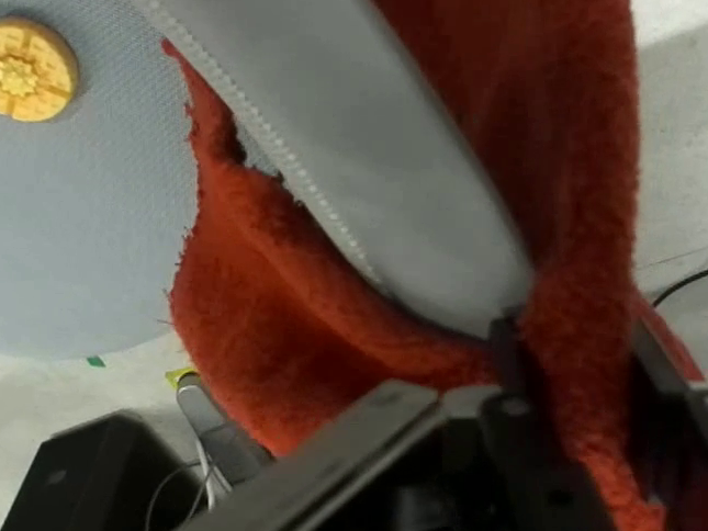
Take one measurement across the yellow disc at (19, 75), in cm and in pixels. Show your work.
Actual size ≈ 7.3 cm
Opposite edges: (10, 118), (31, 22)
Apparent size = √((31 - 10)² + (118 - 22)²) = 98 px
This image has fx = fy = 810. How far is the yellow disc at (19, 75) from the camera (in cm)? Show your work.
Distance from the camera = focal length × actual size / apparent size = 810 × 7.3 / 98 = 60.3 cm
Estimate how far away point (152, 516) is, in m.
1.355
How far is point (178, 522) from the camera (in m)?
1.385
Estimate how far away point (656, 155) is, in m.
1.166
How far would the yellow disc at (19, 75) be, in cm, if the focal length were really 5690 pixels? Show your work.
Distance from the camera = focal length × actual size / apparent size = 5690 × 7.3 / 98 = 423.8 cm
